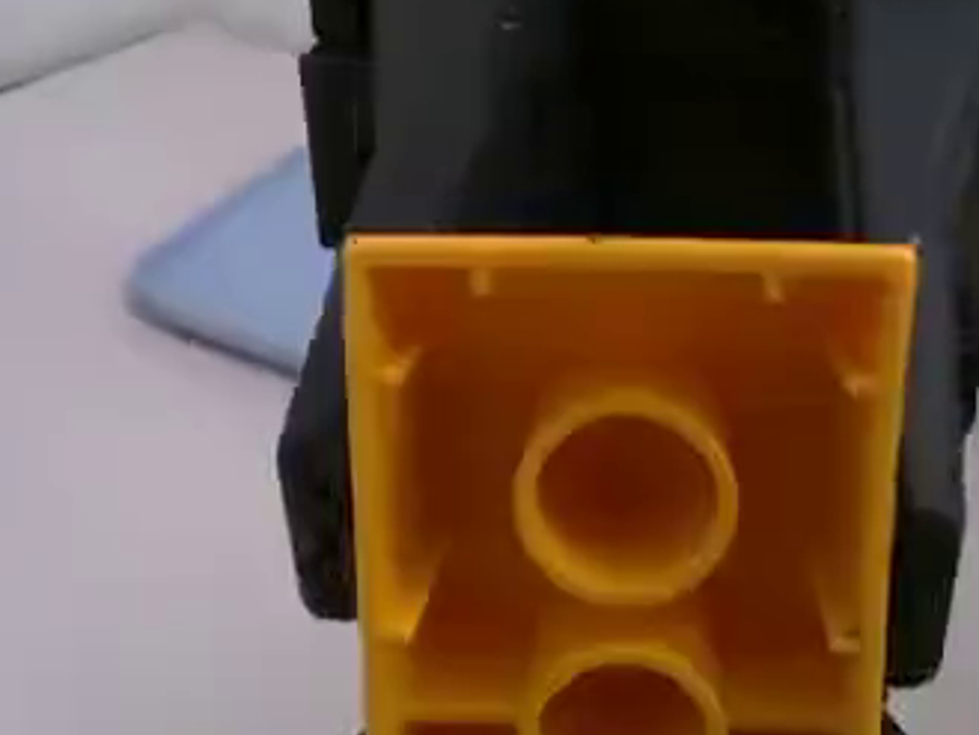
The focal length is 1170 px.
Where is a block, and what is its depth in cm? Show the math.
Pixel: (632, 653)
Edges: (364, 644), (882, 644)
Apparent size = 882 - 364 = 518 px
Real size ≈ 3.4 cm
Depth = focal length · real size / apparent size = 1170 · 3.4 / 518 = 7.7 cm
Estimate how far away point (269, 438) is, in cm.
49.7
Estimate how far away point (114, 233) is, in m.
0.602
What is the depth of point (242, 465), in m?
0.476
